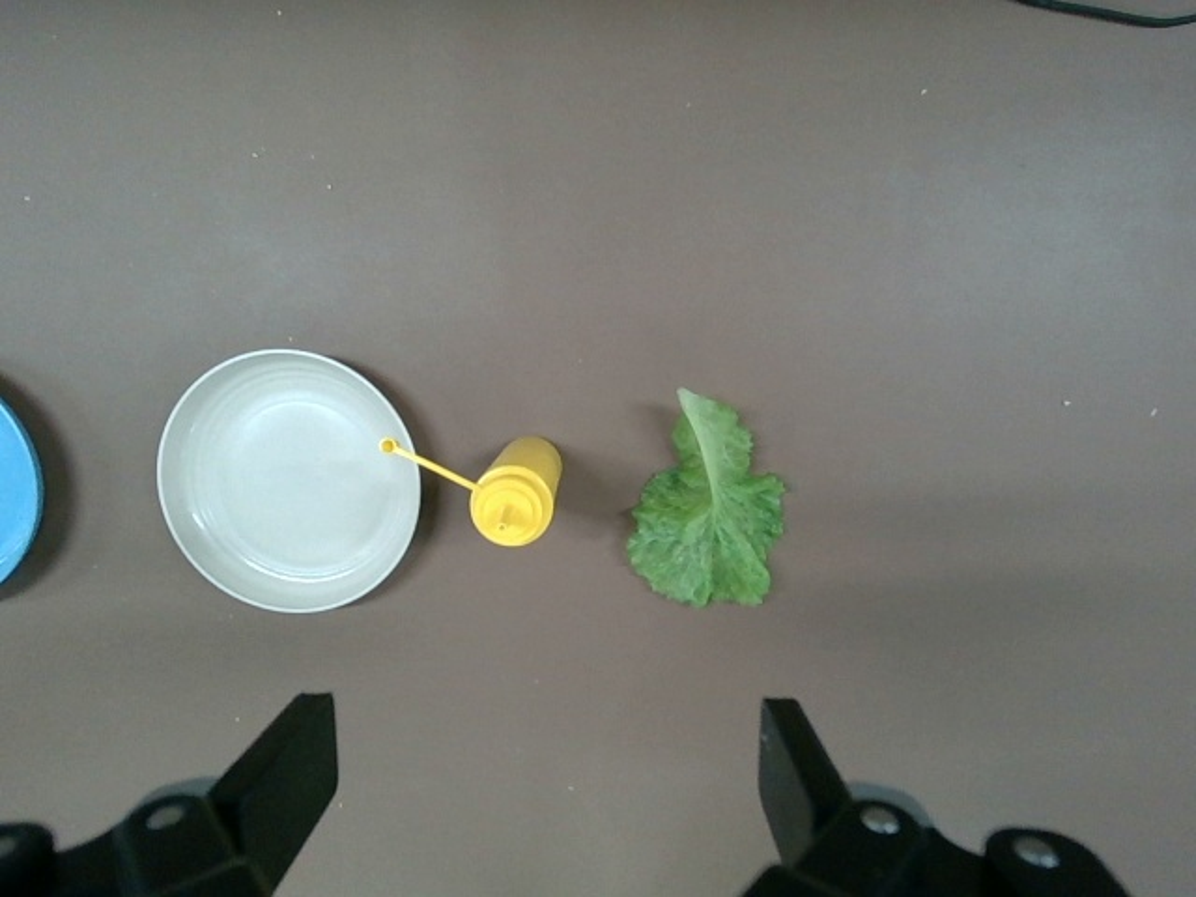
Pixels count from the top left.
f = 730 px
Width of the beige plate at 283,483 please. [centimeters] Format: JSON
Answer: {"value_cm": 19.8}
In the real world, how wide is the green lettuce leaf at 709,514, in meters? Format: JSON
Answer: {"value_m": 0.109}
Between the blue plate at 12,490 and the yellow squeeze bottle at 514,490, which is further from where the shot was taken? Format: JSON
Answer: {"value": "blue plate"}
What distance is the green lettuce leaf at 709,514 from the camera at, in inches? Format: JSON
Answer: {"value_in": 20.9}
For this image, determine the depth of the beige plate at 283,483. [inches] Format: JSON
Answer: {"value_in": 21.7}
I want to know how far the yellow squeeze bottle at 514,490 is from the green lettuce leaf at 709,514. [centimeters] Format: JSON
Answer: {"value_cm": 18.2}
